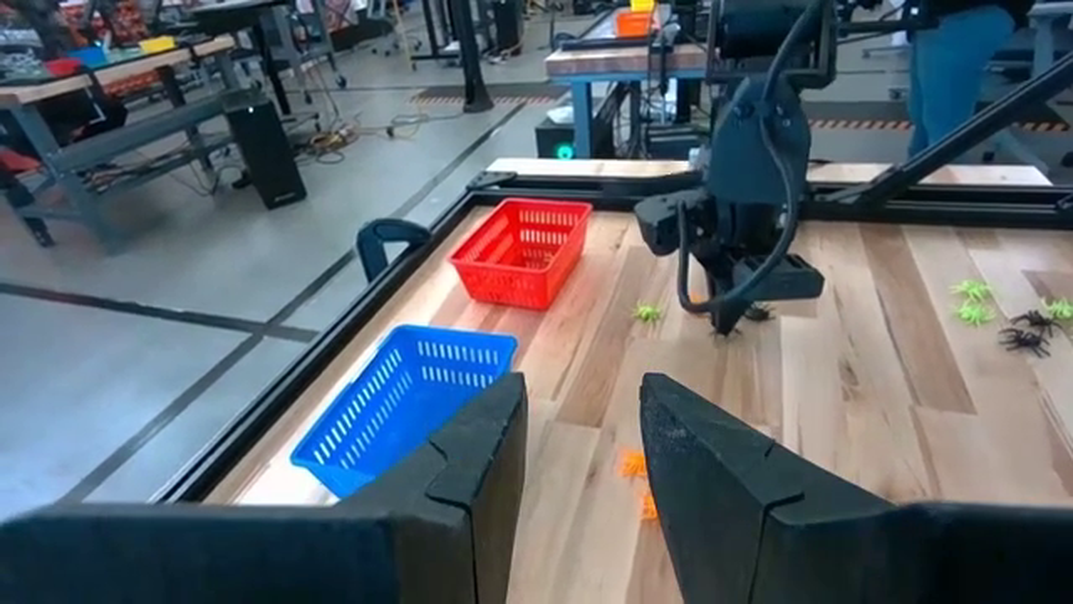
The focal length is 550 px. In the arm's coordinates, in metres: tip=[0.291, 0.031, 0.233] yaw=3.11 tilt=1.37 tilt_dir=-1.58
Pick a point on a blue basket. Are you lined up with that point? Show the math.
Blue basket: pixel (433, 366)
Going straight down, the gripper lands: below the image
Gap right in the image ≈ -0.128 m
Gap up in the image ≈ 0.293 m
Image right, in the arm's axes = (cos(yaw), sin(yaw)) = (cos(3.11), sin(3.11)) = (-1.000, 0.032)
Image up, in the arm's axes = (-sin(yaw), cos(yaw)) = (-0.032, -1.000)
Move = gap right × image right + gap up × image up = -0.128 × (-1.000, 0.032) + 0.293 × (-0.032, -1.000) = (0.119, -0.297) m
New position = tip + move = (0.291, 0.031) + (0.119, -0.297) = (0.410, -0.266) m
Length of the move = √(0.119² + (-0.297)²) = 0.320 m
Lined up (within 0.02 m)? 0.320 ≥ 0.02, so no
